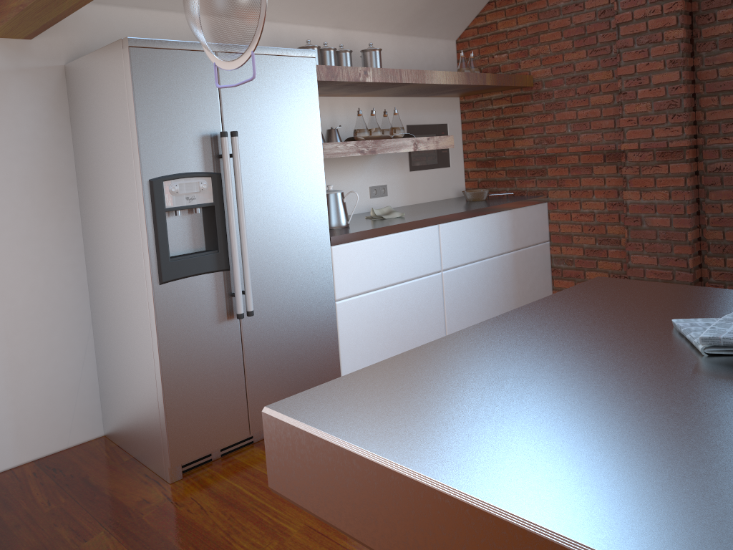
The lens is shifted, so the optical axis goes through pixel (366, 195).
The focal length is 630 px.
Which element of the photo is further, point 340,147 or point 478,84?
point 478,84

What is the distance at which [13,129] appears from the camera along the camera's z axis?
2775 mm

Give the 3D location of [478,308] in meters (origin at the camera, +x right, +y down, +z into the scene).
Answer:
(0.69, 0.69, 3.88)

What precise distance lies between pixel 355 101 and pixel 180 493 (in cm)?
255

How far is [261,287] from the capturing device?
110 inches

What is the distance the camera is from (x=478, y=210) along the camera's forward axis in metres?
3.88

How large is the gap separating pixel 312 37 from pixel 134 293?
2007mm

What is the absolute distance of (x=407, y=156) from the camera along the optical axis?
4490mm

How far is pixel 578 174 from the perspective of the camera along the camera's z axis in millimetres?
4234

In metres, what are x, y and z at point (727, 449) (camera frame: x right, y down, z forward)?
(0.40, 0.28, 0.71)

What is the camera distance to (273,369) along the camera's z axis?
2.84 m

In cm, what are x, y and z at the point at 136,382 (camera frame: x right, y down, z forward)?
(-98, 79, 267)

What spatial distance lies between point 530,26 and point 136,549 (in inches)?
149

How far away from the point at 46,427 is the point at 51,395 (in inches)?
5.6

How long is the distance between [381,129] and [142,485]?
2.30 meters

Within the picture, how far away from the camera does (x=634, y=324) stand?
1188 millimetres

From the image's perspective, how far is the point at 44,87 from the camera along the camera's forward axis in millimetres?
2860

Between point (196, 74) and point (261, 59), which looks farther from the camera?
point (261, 59)

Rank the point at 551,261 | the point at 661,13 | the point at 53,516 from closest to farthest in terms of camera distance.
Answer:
the point at 53,516, the point at 661,13, the point at 551,261

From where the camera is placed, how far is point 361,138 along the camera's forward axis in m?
3.62

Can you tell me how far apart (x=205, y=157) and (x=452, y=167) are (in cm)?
259

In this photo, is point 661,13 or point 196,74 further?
point 661,13

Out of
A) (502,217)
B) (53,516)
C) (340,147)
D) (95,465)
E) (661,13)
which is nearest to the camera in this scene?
(53,516)
